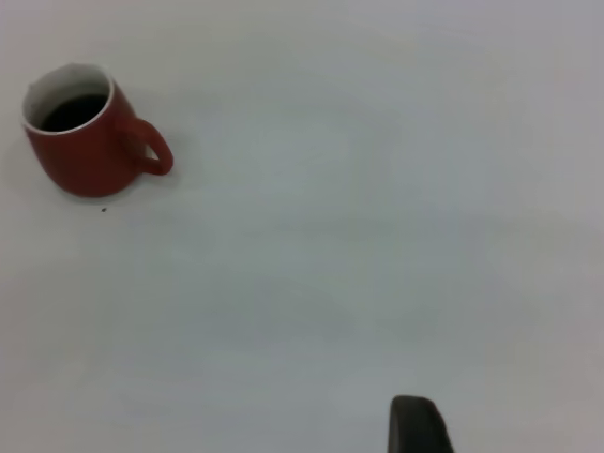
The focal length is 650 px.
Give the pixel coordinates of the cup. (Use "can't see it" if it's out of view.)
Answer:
(87, 145)
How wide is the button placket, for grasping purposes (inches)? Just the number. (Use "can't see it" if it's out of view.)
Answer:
can't see it
